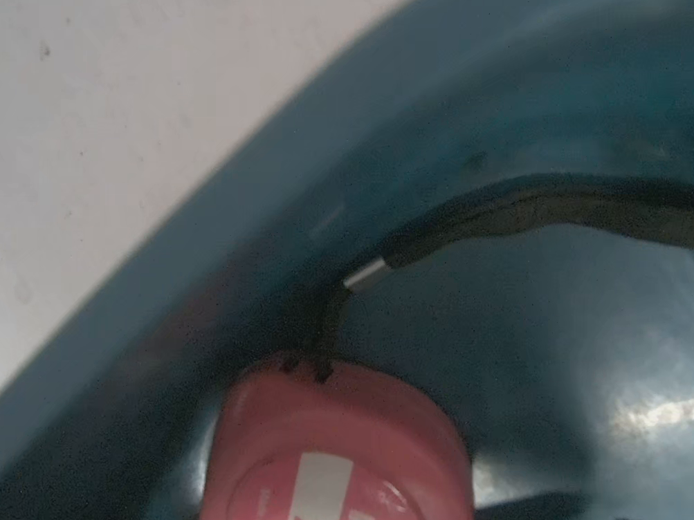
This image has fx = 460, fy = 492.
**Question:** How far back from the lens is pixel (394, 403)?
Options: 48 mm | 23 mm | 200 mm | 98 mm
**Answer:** 98 mm

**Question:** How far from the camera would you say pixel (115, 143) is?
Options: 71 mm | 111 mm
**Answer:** 111 mm

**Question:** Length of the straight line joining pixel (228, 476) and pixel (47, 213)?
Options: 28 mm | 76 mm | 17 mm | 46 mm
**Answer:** 76 mm

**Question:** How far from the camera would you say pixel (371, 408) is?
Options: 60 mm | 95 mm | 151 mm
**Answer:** 95 mm

